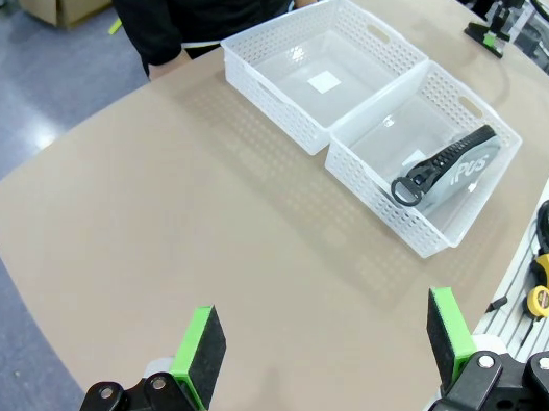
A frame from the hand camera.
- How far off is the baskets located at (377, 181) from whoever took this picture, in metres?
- 0.449 m.
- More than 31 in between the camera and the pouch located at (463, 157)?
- Nope.
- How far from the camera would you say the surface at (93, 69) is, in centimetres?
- 175.5 cm.
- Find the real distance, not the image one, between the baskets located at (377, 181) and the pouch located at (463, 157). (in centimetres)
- 13.5 cm.
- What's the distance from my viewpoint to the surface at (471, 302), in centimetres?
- 46.8 cm.
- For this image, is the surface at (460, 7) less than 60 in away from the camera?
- Yep.
